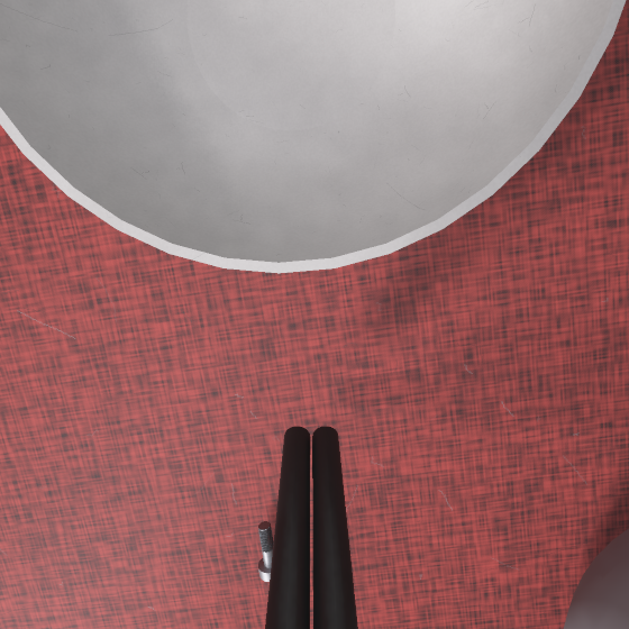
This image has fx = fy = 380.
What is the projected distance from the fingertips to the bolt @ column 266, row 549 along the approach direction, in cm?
0.8
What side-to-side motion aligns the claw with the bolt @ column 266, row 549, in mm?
left 21
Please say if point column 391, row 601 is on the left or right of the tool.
right
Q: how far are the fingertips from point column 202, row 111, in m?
0.131
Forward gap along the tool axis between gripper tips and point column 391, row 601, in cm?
0.7
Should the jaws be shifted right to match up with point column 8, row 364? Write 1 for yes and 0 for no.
0
